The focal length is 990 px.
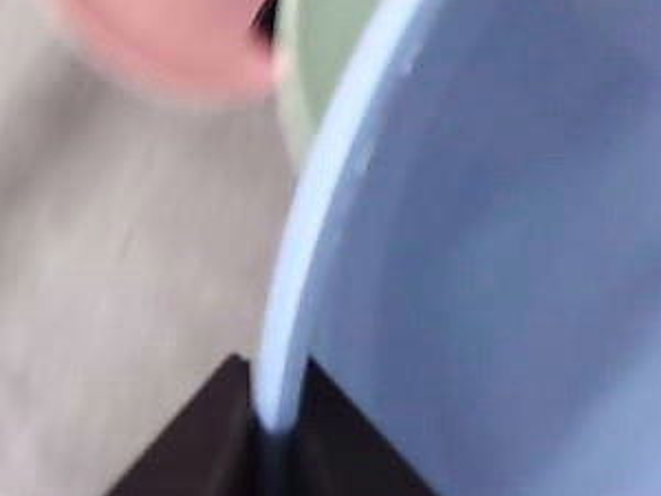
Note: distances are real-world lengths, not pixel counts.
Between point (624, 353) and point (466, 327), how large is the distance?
3.6 cm

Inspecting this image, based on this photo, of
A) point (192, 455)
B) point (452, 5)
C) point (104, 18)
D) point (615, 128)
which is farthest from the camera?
point (104, 18)

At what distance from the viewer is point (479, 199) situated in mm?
145

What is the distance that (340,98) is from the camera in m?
0.099

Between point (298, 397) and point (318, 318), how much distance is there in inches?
0.93

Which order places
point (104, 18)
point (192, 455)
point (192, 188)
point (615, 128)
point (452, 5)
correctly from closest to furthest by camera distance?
point (192, 455) → point (452, 5) → point (615, 128) → point (104, 18) → point (192, 188)

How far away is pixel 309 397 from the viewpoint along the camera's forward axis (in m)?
0.109

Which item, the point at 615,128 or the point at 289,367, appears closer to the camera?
the point at 289,367

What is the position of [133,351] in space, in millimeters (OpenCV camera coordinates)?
(-99, 52, 501)

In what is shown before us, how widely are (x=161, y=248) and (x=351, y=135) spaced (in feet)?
1.384

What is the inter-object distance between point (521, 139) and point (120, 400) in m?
0.388

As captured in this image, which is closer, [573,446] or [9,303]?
[573,446]

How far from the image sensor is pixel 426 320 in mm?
145

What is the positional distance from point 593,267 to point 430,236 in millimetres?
35

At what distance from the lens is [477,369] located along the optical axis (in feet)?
0.505

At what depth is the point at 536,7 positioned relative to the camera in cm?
13.5

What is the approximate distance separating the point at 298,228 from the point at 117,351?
0.420 m

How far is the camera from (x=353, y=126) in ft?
0.317

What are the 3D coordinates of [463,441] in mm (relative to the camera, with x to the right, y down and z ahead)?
(20, 29, 156)

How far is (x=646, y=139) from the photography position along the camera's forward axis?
6.18 inches

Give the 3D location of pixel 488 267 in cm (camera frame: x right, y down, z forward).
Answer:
(2.3, 0.3, 15.0)

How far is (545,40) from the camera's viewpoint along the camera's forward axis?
13.9cm

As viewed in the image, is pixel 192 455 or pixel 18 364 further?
pixel 18 364
